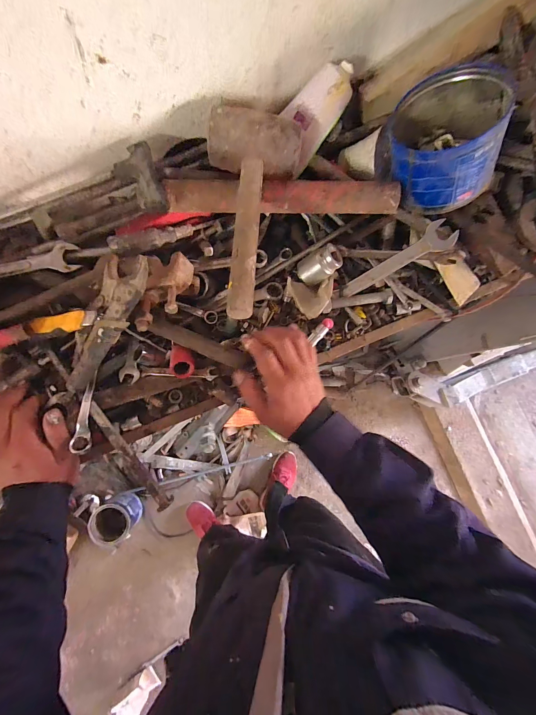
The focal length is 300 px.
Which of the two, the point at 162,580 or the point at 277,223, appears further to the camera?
the point at 162,580

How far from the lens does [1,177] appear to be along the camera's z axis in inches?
14.33

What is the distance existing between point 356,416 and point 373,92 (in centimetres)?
125.4

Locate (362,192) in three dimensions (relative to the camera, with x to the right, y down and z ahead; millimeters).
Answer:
(126, -219, 394)

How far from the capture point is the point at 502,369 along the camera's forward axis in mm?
1378

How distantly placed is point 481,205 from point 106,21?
526 mm

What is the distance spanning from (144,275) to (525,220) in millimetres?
554

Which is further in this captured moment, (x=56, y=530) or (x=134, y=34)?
(x=56, y=530)

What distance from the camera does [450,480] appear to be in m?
1.445

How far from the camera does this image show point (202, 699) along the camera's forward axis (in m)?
0.218

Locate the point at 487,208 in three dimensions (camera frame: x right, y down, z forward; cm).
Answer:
(35.3, -24.0, 47.9)

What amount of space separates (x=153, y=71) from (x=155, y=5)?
54 mm

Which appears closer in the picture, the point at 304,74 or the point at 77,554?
the point at 304,74

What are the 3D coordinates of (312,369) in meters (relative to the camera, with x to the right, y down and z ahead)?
(0.061, 0.017, 0.407)

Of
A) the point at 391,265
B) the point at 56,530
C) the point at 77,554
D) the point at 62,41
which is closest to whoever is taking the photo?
the point at 62,41

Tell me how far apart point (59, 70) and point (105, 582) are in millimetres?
1648

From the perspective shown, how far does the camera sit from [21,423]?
37.6 centimetres

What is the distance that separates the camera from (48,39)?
0.267 m

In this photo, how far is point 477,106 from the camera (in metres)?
0.390

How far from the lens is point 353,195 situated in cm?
39.7

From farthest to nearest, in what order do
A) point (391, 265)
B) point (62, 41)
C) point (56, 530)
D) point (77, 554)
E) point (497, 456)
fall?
1. point (497, 456)
2. point (77, 554)
3. point (391, 265)
4. point (56, 530)
5. point (62, 41)

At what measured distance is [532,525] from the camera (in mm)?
1390

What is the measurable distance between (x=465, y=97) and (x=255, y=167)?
0.983 ft
